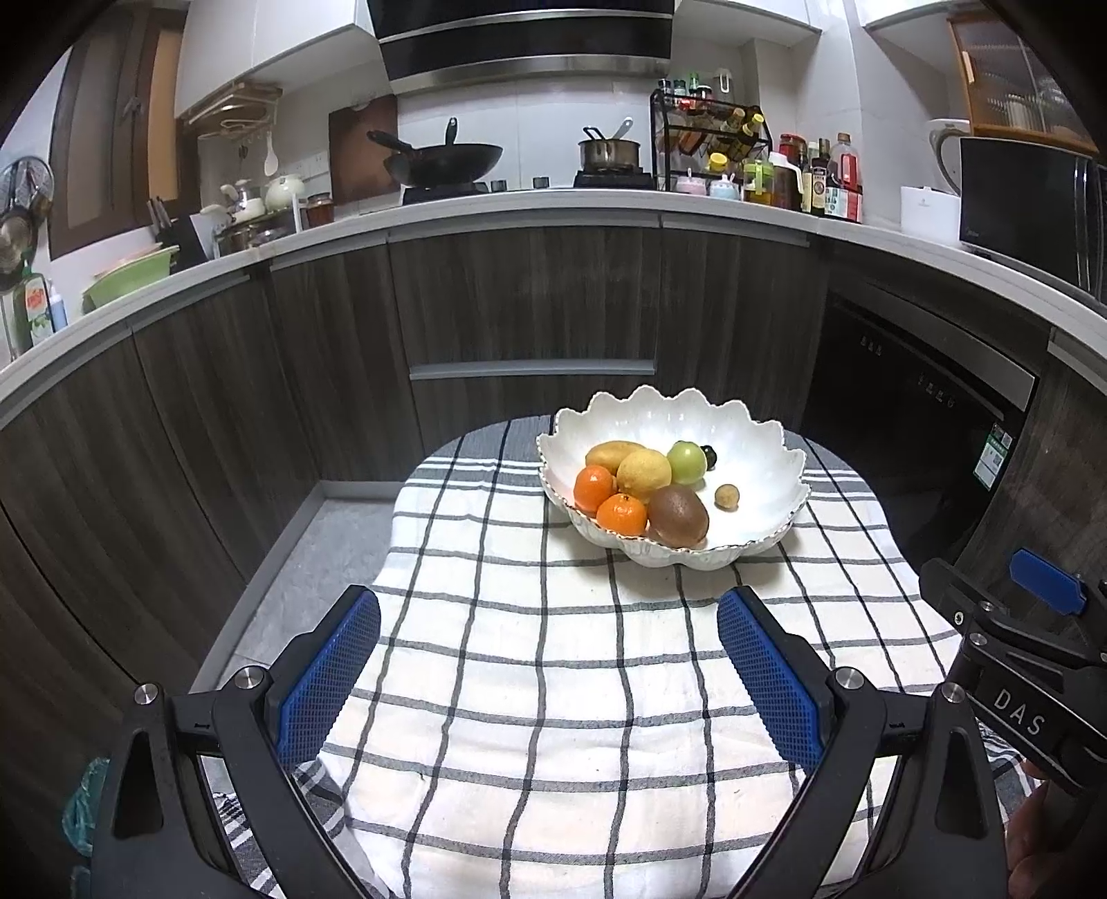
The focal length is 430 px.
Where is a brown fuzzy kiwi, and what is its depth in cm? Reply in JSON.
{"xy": [679, 514], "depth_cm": 36.2}
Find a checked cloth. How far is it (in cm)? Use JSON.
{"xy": [554, 692], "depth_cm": 27.8}
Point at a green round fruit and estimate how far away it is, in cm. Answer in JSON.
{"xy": [687, 462], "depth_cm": 43.7}
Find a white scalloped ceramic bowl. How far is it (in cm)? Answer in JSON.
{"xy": [748, 443], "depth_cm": 46.8}
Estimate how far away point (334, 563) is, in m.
1.04
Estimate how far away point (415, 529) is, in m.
0.43
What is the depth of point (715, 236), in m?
0.76
